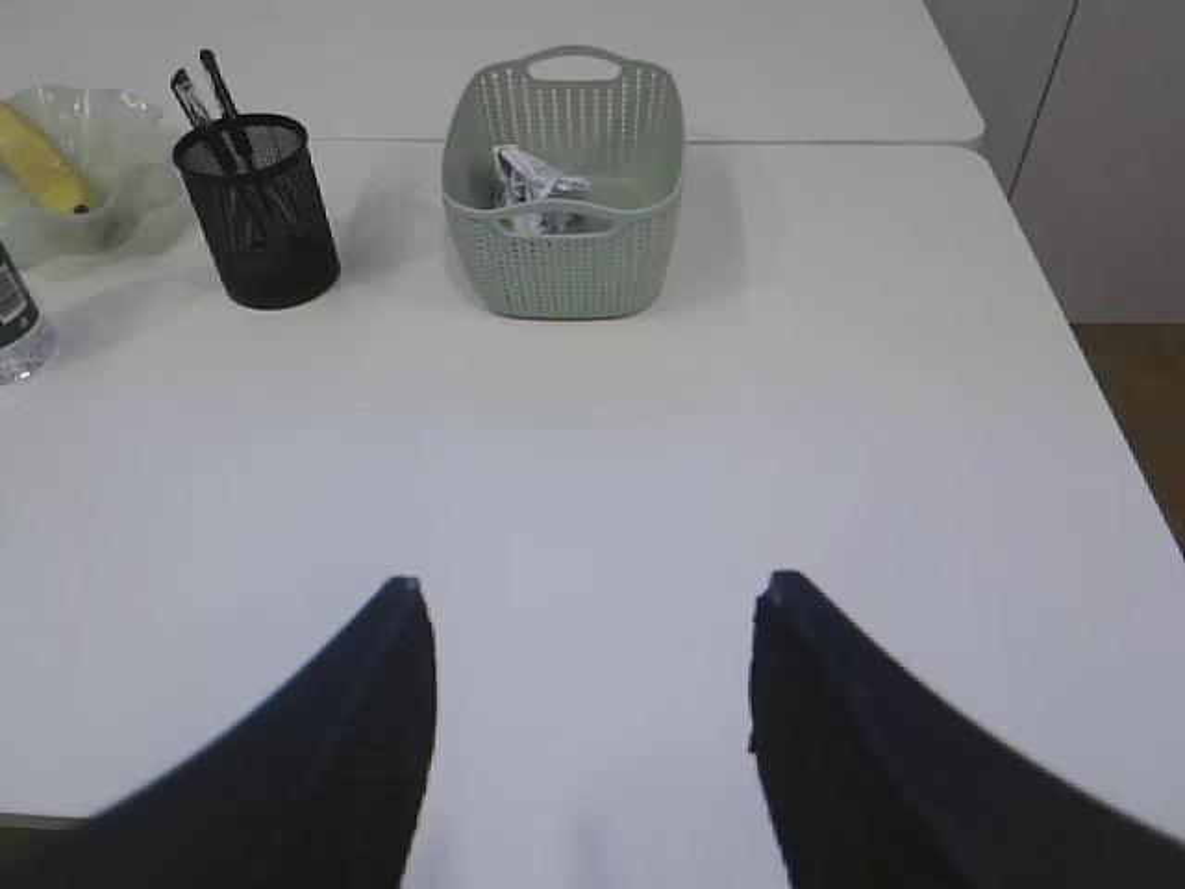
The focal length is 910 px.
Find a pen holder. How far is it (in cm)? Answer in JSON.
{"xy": [261, 212], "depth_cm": 57.0}
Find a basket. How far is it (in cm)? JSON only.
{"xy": [606, 130], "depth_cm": 70.1}
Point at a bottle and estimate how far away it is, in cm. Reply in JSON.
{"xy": [26, 334], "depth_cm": 56.7}
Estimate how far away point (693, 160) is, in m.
0.745
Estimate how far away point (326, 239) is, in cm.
62.1
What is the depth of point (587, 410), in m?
0.544
